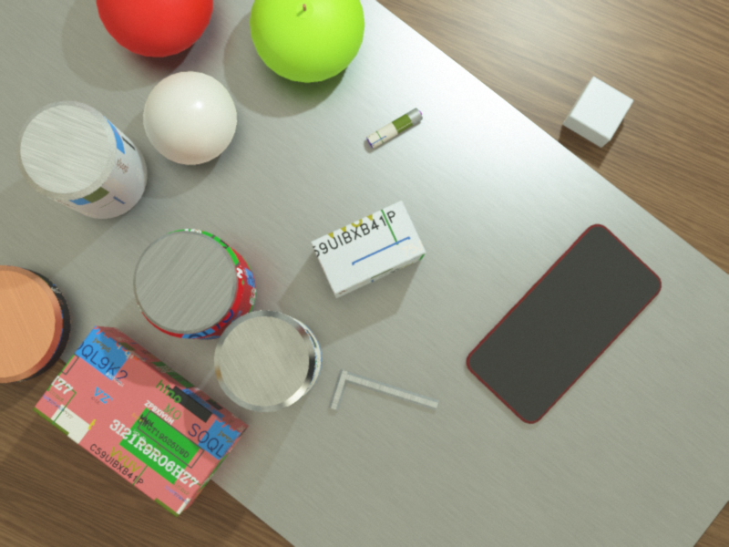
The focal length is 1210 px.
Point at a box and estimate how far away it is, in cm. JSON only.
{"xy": [368, 249], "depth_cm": 84.8}
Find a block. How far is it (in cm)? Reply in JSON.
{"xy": [598, 112], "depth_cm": 88.7}
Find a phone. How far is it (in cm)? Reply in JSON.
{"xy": [563, 324], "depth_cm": 90.1}
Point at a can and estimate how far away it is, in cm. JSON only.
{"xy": [81, 159], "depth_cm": 79.3}
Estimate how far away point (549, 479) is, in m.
0.902
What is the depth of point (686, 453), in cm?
90.3
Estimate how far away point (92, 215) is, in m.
0.888
